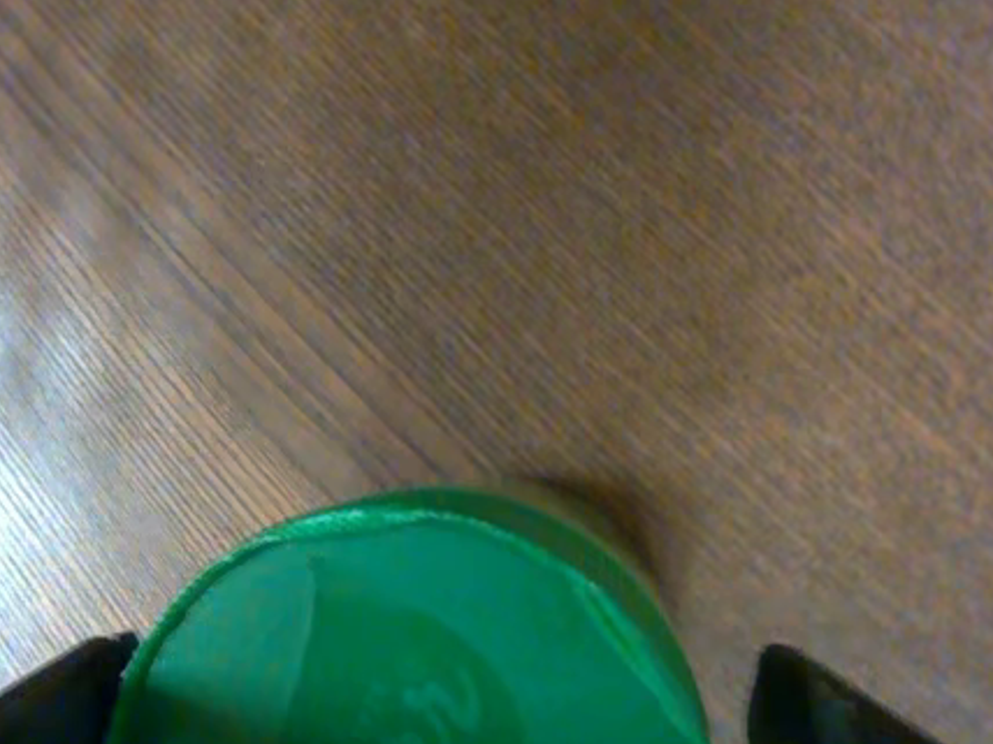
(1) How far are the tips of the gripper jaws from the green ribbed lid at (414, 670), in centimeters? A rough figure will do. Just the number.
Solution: 2
